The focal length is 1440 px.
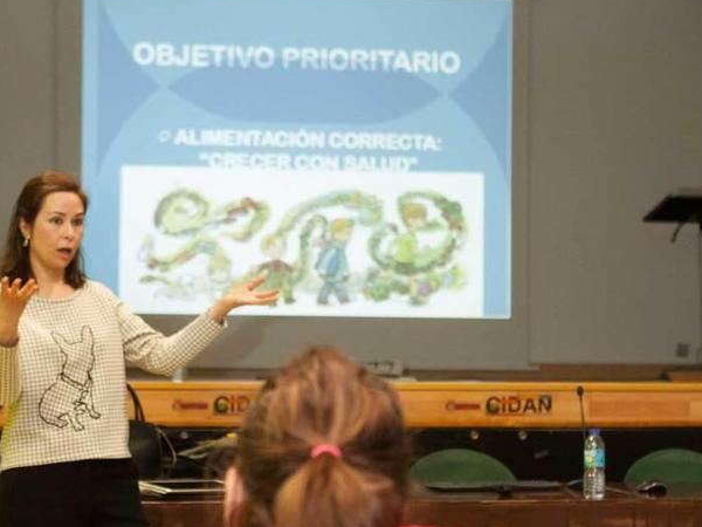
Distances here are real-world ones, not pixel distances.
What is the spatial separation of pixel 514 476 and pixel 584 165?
2.74 meters

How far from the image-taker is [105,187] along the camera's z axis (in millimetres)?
7388

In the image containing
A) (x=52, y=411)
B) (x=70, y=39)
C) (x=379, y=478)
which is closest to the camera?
(x=379, y=478)

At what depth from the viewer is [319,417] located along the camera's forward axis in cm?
162

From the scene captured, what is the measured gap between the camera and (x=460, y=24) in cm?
766

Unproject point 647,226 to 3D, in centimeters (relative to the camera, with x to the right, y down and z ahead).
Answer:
(163, -20, 799)

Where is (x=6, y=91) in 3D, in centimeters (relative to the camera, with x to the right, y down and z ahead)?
(-182, -90, 750)

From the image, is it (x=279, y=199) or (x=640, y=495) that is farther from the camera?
(x=279, y=199)

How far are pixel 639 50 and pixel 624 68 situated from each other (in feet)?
0.43

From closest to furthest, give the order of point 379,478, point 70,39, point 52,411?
1. point 379,478
2. point 52,411
3. point 70,39

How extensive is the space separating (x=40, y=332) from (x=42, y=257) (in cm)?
24

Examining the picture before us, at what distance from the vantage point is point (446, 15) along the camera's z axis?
25.2ft

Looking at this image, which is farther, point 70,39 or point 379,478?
point 70,39

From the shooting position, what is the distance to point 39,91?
750 centimetres

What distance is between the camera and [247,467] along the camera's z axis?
5.54 ft

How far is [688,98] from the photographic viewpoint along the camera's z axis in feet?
26.3

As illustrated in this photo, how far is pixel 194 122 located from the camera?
7.47m

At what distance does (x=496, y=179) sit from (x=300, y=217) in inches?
41.9

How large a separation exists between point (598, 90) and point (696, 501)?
14.3ft

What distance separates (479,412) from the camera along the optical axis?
5662 millimetres

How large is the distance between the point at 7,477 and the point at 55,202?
30.5 inches

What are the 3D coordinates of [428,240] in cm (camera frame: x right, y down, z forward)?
(41, -12, 758)

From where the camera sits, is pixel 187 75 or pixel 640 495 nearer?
pixel 640 495
